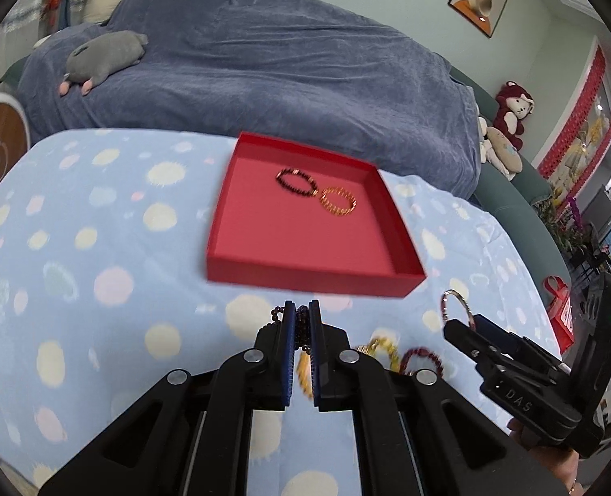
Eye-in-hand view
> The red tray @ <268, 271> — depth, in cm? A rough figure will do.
around 23 centimetres
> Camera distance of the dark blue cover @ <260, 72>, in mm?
around 887 millimetres
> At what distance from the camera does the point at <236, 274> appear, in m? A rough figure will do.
around 0.23 metres
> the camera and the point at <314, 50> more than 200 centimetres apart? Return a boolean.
false
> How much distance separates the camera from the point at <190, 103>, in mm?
around 665 millimetres
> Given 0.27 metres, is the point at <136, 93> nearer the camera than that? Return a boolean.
false
